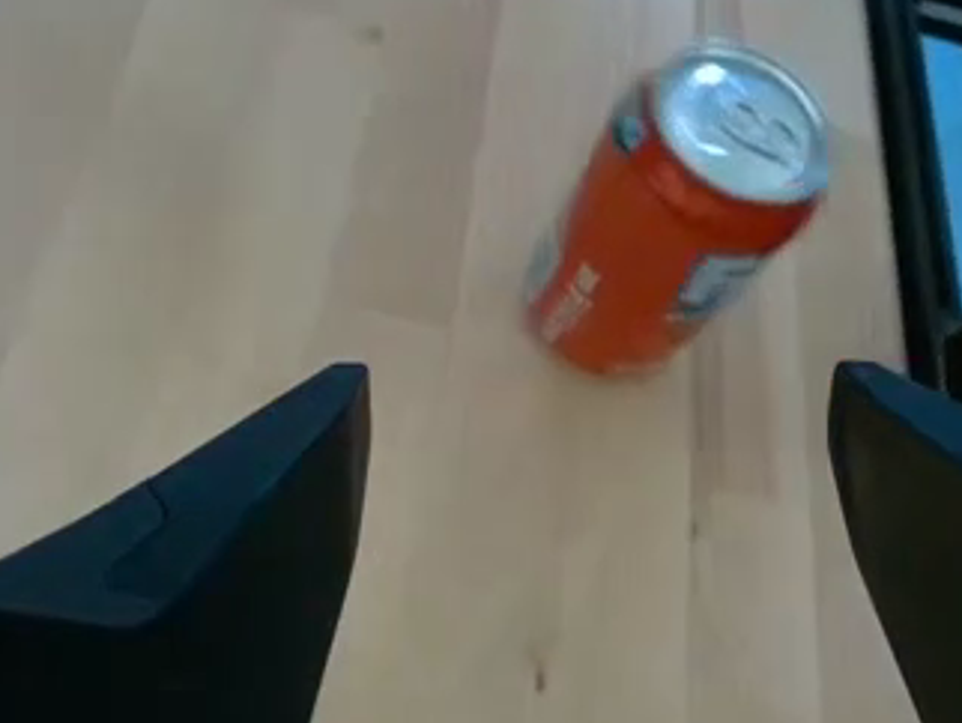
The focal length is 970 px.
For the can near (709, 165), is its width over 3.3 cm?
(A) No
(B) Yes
B
